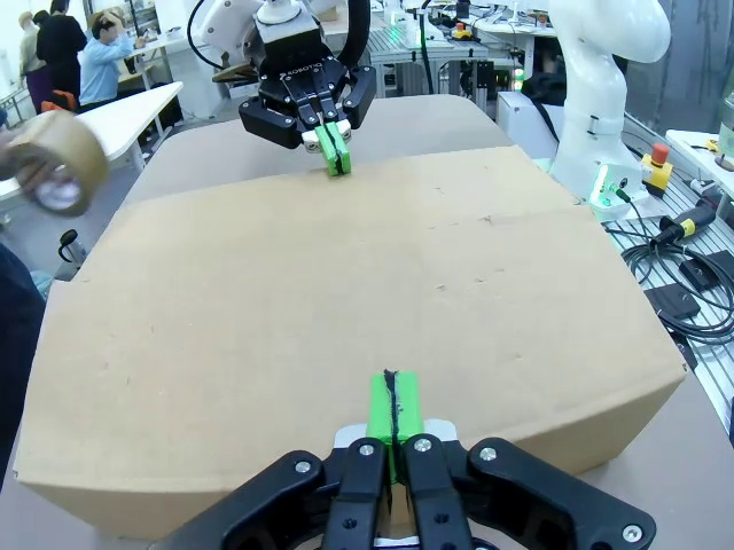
Of the spot at column 98, row 49 and the spot at column 396, row 202, the shallower in depth is the spot at column 396, row 202.
The distance between the lens and the spot at column 327, row 28 is 169.2 centimetres.
The range from the camera to the spot at column 688, row 448 is 21.8 centimetres.
Of the spot at column 168, row 177 and the spot at column 244, row 97, the one sitting further away is the spot at column 244, row 97.
From the viewpoint of this photo, the spot at column 591, row 281 is 20.1 centimetres away.
Measured in 3D, the distance from the spot at column 688, row 448 to the spot at column 327, row 28 is 201.0 centimetres.
As the crow flies, the spot at column 98, row 49 to the spot at column 396, row 202 is 308.8 centimetres.
